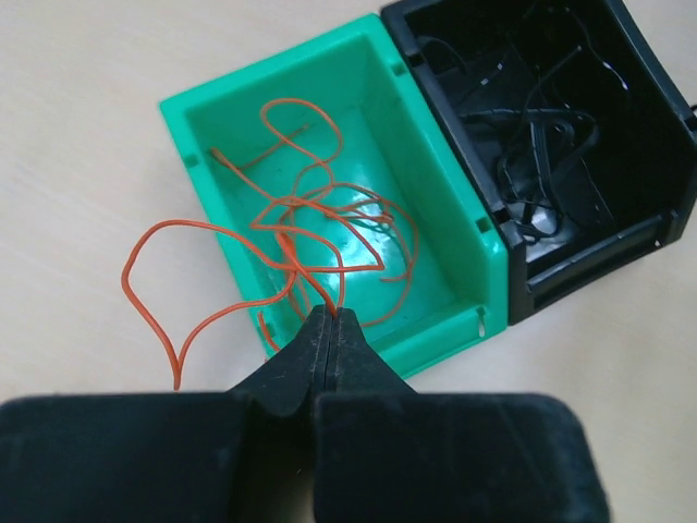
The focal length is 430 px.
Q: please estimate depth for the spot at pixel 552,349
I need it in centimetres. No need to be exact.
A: roughly 28 cm
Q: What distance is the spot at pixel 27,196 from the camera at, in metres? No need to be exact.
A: roughly 0.28 m
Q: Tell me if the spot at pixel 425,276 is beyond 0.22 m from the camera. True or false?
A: true
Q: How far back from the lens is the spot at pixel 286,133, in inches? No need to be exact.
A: roughly 11 in
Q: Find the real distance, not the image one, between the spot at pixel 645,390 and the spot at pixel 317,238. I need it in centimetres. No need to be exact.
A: roughly 23 cm
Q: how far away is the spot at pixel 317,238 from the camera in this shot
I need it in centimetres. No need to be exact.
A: roughly 28 cm
